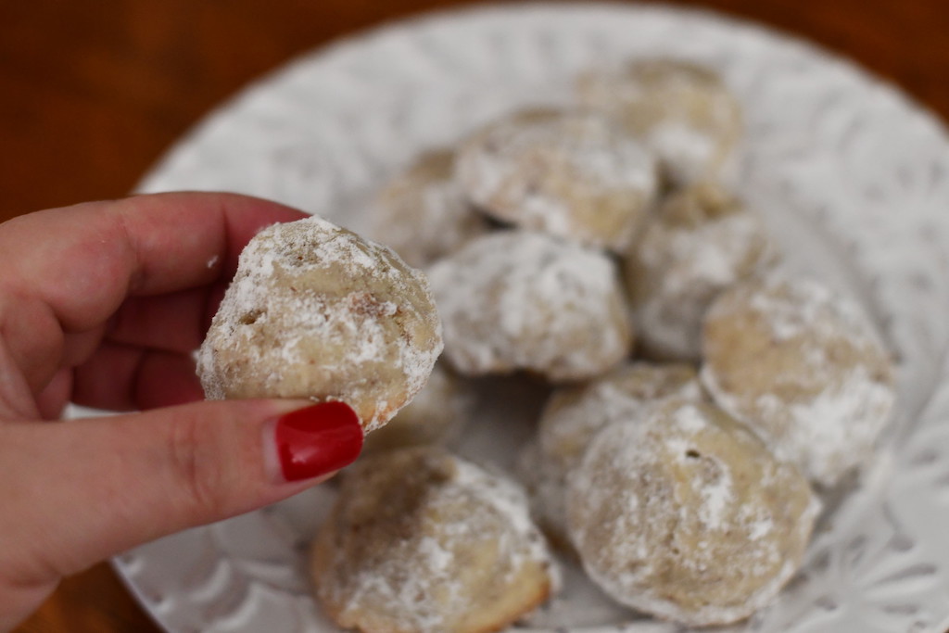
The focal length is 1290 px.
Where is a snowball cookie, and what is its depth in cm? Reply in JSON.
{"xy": [688, 514], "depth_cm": 21.7}
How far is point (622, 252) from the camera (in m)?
0.284
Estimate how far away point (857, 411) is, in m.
0.246
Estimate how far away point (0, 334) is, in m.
0.194
